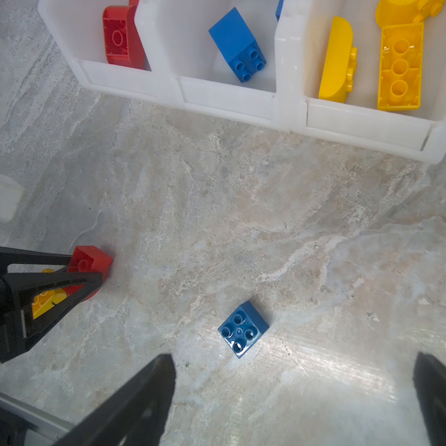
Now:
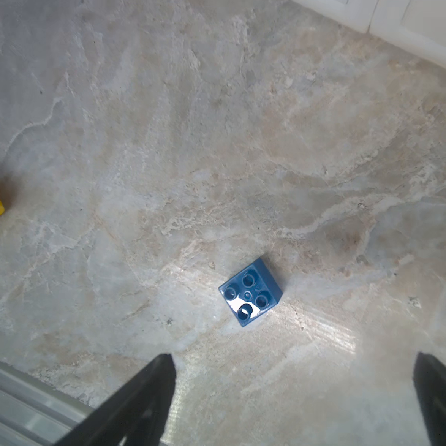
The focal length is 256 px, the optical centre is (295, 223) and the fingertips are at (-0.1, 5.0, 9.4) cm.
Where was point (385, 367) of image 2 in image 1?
[360, 378]
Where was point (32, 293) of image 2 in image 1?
[86, 358]
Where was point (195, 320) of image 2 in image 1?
[206, 361]
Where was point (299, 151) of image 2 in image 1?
[265, 215]
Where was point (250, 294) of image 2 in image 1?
[241, 330]
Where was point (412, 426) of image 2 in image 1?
[395, 431]
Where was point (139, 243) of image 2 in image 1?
[160, 304]
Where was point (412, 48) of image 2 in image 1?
[321, 136]
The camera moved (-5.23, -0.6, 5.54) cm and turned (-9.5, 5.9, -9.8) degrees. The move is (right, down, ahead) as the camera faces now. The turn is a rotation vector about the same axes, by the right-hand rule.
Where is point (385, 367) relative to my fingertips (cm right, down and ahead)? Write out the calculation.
In image 1: (360, 378)
Lens distortion: small
With the camera's turn undone = (360, 378) rotated by (9.5, -5.9, 9.8) degrees = (307, 329)
Parallax in x = 307 − 385 = -78 px
Pixels from centre = 307 − 295 = 12 px
Depth = (focal length × move right − pixels from centre × move ahead) ÷ parallax = (256 × (-5.23) − 12 × 5.54) ÷ (-78) = (-1338.88 − 66.48) ÷ (-78) = -1405.36 ÷ (-78) = 18.0 cm
Right of the camera ≈ 6.4 cm
Down from the camera ≈ 9.5 cm
Offset = (right, down, depth) − fingertips = (6.4, 9.5, 18.0) − (-0.1, 5.0, 9.4) = (6.5, 4.5, 8.6) cm
Would the fingertips close on that exact spot? no
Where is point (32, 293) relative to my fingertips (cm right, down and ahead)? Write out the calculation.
In image 1: (86, 358)
Lens distortion: small, but non-square pixels can throw off triangulation
Depth by eye ≈ 22.6 cm
Right of the camera ≈ -23.2 cm
Down from the camera ≈ 5.8 cm
Offset = (right, down, depth) − fingertips = (-23.2, 5.8, 22.6) − (-0.1, 5.0, 9.4) = (-23.1, 0.8, 13.2) cm
Would the fingertips close on that exact spot? no
